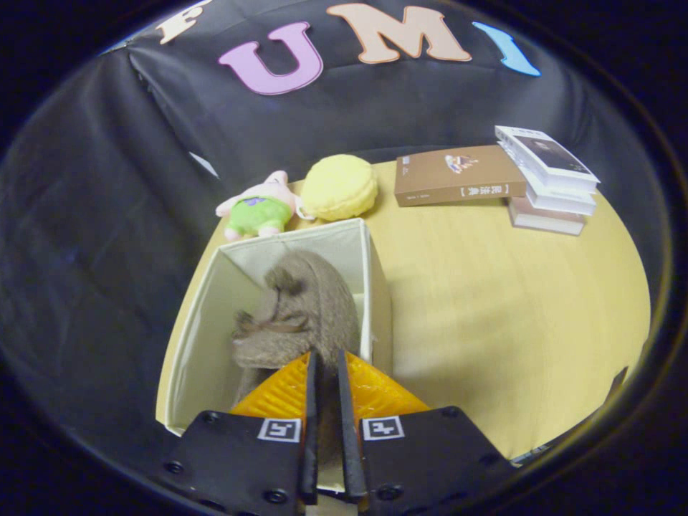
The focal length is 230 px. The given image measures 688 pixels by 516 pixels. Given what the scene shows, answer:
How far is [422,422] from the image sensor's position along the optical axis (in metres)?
0.060

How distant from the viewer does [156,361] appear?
17.06 inches

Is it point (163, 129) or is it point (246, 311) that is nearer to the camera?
point (246, 311)

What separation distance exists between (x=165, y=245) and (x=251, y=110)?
583 mm

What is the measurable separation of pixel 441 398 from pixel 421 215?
0.370 metres

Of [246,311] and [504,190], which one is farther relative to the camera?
[504,190]

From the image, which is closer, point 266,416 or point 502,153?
point 266,416

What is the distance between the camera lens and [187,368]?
0.179 m

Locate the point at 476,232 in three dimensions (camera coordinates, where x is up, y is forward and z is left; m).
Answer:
(0.055, 0.382, -0.243)

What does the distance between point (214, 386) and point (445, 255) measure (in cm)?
40.4

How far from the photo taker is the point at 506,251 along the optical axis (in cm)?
34.0

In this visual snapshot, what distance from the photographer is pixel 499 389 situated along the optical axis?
8.64 inches

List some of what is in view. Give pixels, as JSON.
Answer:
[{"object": "box", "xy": [378, 287]}, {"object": "shoe", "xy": [295, 308]}]

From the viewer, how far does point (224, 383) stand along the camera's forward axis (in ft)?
0.719

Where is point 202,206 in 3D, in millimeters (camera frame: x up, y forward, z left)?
(223, 734, 514)

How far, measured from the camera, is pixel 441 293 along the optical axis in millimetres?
340

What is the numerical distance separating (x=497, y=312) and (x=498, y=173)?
0.306 metres

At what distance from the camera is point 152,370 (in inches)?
16.02
